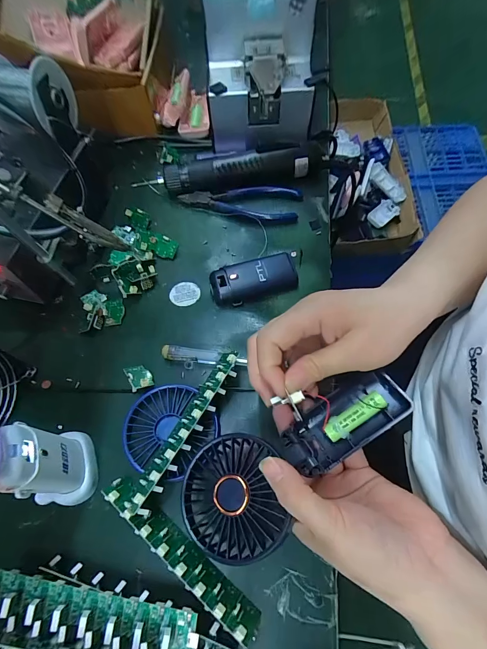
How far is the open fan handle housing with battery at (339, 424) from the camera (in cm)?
24.3
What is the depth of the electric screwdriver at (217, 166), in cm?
39.9
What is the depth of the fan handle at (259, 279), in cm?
34.8
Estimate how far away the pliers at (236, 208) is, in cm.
39.9
